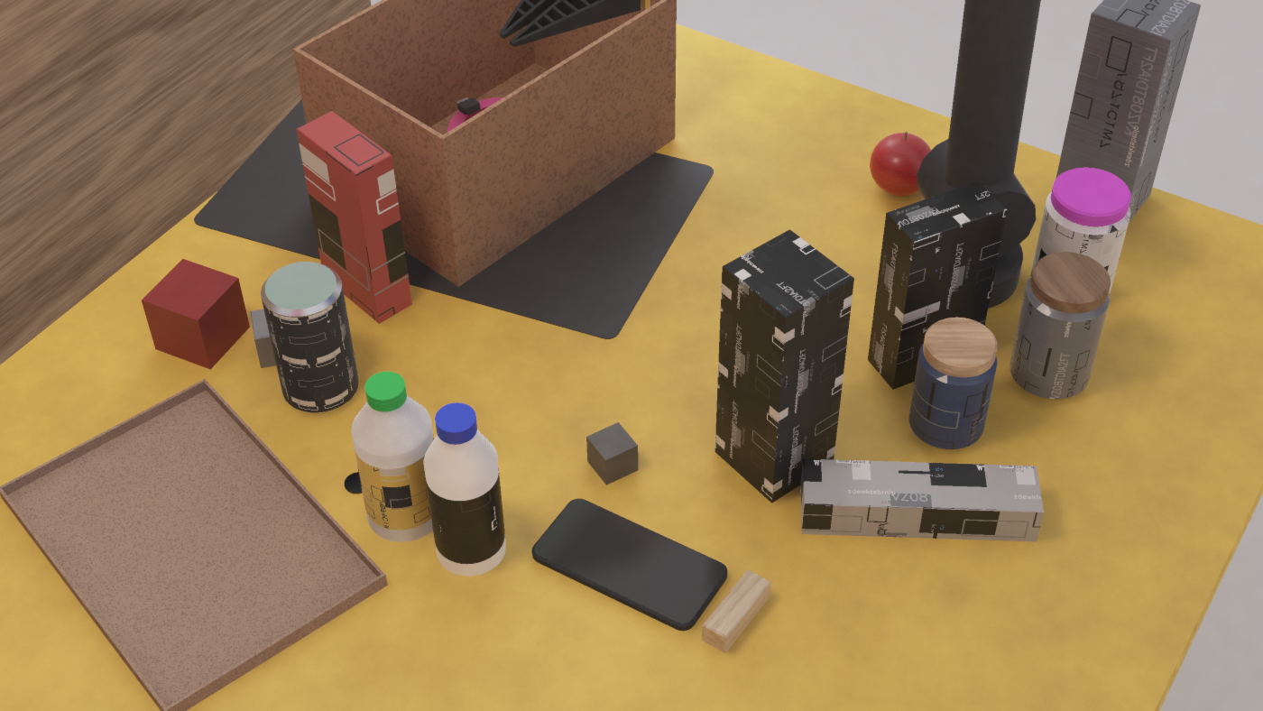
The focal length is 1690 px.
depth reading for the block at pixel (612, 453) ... 137 centimetres
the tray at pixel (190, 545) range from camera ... 134 centimetres
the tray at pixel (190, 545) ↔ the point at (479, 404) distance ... 27 centimetres
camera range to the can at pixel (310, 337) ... 138 centimetres
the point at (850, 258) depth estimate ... 158 centimetres
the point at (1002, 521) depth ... 133 centimetres
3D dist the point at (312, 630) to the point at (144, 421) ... 28 centimetres
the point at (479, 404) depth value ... 146 centimetres
